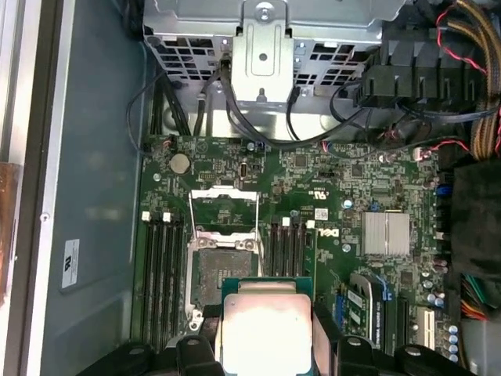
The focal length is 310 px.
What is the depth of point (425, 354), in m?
0.101
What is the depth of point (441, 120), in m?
0.237
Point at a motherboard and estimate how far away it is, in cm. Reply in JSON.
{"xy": [232, 207], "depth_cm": 31.4}
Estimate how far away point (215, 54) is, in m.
0.277
